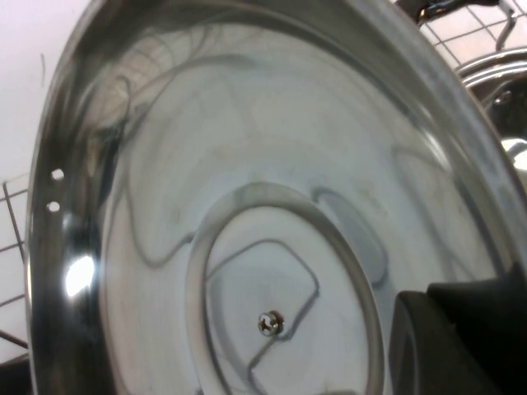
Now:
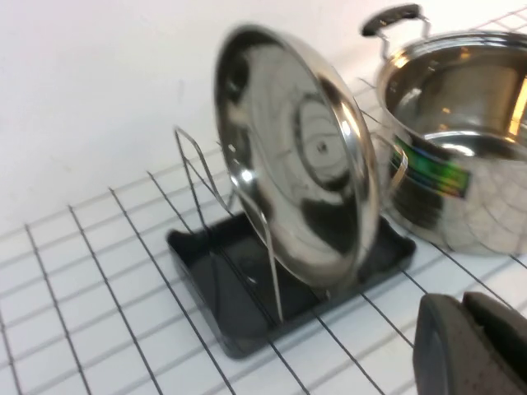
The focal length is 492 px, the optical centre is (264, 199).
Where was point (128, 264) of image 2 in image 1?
out of view
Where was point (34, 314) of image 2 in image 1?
out of view
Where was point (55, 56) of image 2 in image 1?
out of view
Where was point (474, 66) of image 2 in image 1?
out of view
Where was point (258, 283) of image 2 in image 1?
out of view
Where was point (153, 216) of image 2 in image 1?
[8, 278]
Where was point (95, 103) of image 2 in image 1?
out of view
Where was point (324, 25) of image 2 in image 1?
out of view
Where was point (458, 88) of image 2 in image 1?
out of view
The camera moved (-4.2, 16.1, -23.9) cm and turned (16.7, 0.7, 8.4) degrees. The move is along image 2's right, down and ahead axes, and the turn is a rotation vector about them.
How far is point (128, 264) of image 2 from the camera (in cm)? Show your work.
Same point in image 1: out of view, so can't triangulate
Estimated depth ≈ 50.3 cm
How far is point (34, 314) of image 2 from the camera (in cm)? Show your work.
Same point in image 1: out of view, so can't triangulate
Estimated depth ≈ 46.8 cm
